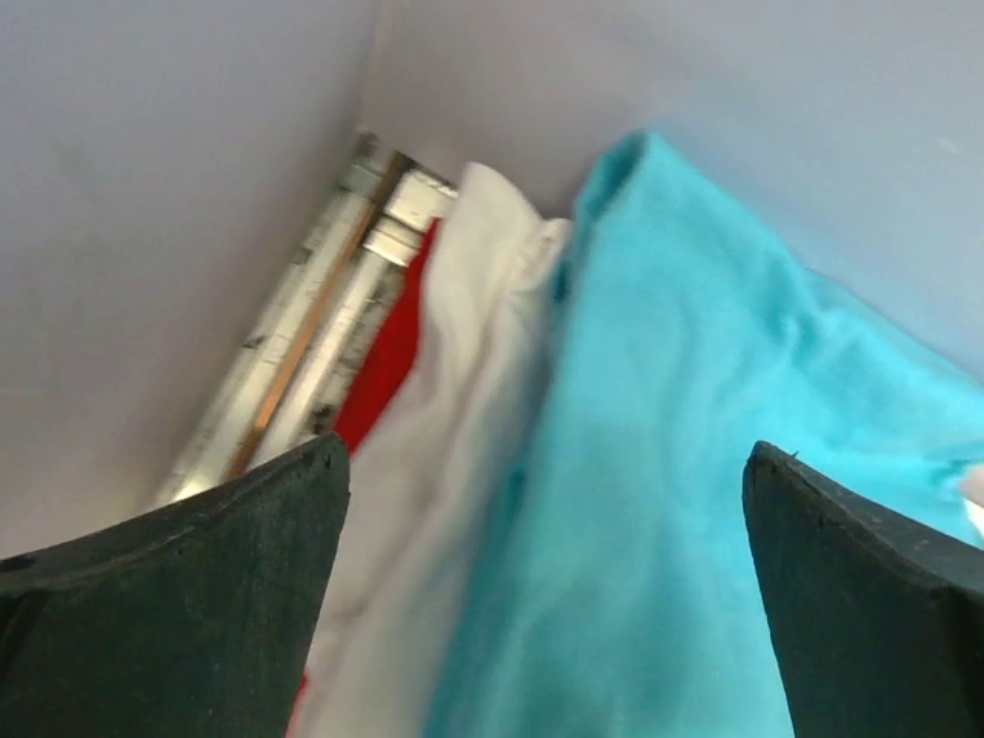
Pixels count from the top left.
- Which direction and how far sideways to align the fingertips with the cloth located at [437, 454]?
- 3.6 cm to the left
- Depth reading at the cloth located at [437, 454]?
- 20.5 cm
